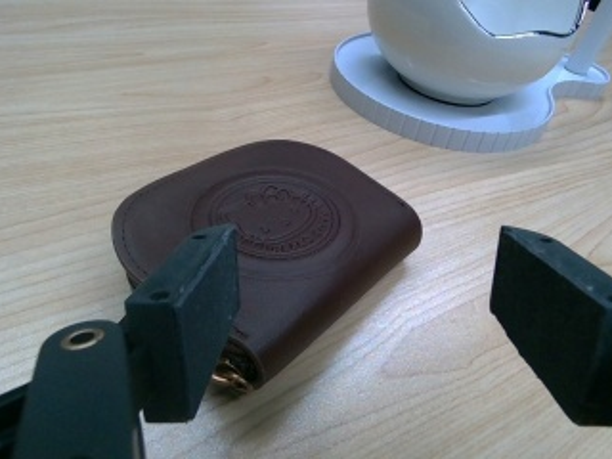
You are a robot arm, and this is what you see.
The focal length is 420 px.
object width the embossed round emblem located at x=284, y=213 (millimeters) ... 49
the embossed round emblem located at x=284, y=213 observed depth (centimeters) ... 16.1
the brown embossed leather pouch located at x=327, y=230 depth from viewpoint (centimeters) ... 15.7
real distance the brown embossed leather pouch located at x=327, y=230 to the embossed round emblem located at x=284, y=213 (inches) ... 0.7
